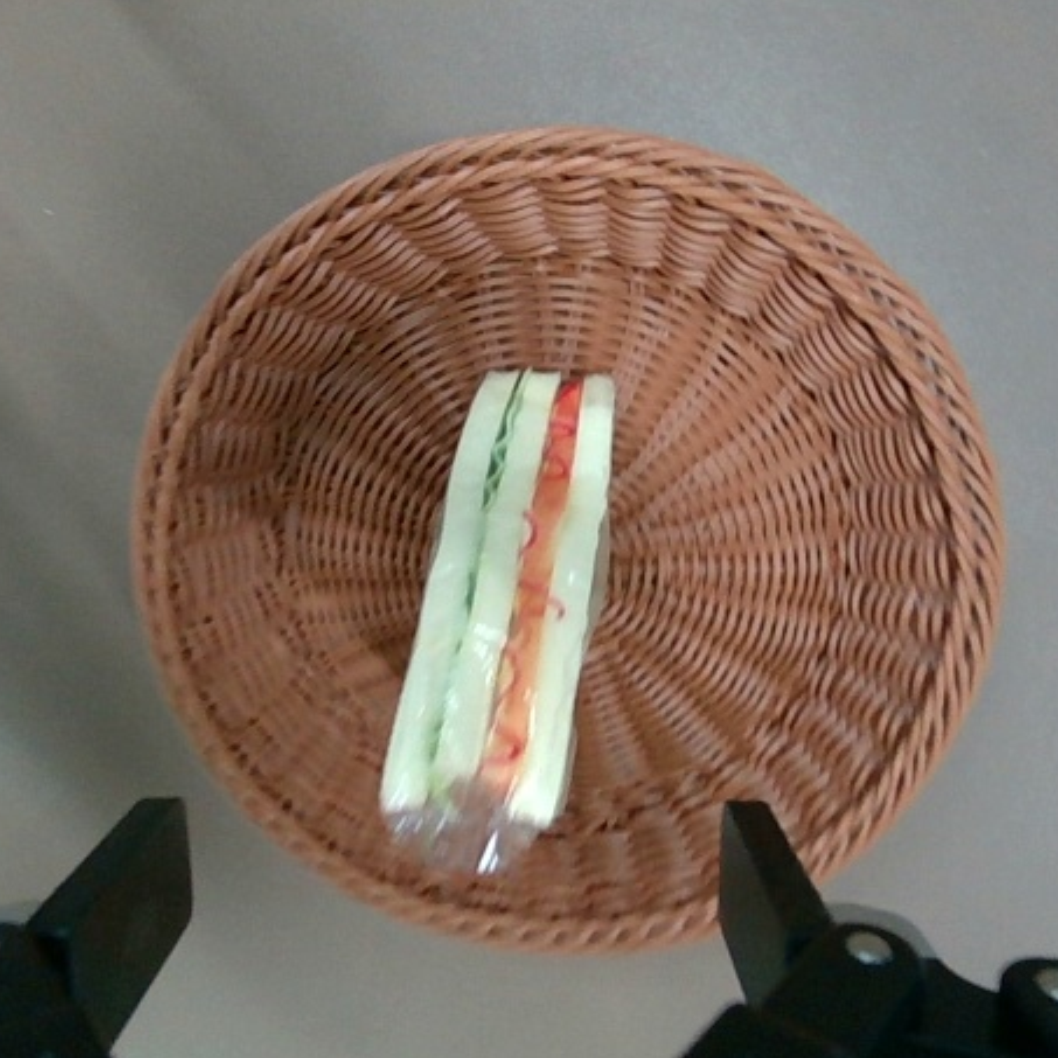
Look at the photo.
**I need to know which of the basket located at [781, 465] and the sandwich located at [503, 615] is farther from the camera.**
The basket.

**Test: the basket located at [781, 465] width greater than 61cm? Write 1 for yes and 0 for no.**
0

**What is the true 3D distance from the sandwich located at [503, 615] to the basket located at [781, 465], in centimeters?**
12.6cm.

